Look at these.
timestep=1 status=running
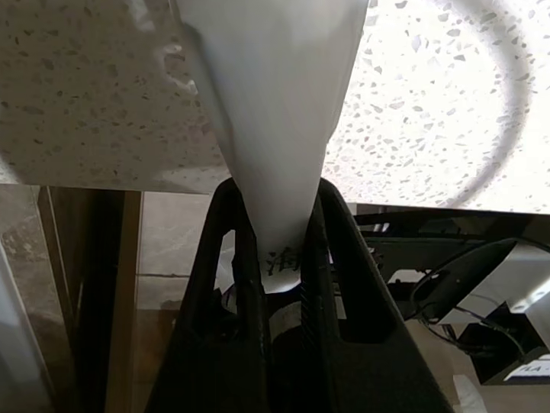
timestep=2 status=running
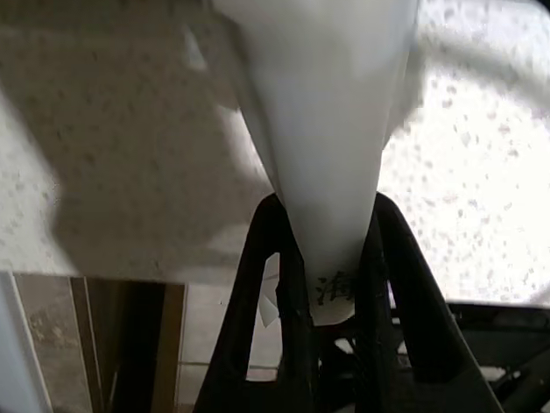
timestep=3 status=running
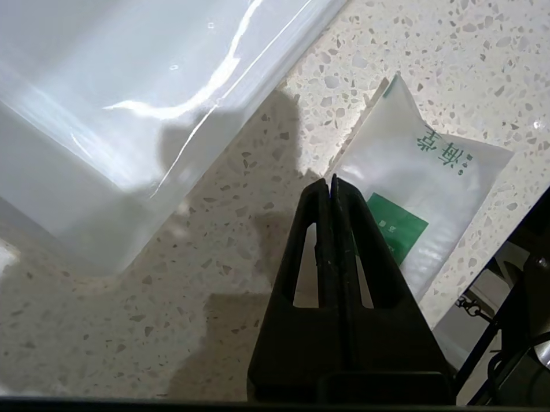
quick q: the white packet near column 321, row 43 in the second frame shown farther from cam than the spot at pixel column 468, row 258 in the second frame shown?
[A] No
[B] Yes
[A]

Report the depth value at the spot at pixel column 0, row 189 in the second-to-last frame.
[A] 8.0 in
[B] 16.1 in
[A]

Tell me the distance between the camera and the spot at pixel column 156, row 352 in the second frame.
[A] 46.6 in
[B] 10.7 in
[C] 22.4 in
[A]

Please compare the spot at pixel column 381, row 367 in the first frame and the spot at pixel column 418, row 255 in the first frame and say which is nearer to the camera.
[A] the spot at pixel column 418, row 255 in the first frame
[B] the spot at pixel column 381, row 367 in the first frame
[B]

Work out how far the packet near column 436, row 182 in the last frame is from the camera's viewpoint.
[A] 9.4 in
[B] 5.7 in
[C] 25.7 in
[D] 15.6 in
[B]

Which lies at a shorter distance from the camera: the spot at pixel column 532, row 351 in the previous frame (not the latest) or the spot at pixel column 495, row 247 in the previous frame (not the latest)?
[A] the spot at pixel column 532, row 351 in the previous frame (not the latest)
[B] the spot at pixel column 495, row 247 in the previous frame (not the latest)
[B]

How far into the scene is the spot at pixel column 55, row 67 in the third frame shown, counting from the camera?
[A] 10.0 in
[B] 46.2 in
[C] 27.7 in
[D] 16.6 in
[A]

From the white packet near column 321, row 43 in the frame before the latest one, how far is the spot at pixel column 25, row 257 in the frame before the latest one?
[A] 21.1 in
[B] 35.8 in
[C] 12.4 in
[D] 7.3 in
[D]

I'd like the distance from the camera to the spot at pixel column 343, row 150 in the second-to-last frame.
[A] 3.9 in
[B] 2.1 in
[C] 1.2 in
[A]

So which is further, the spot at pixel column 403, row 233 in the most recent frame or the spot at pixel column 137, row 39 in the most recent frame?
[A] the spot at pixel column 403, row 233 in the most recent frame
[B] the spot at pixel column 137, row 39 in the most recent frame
[B]

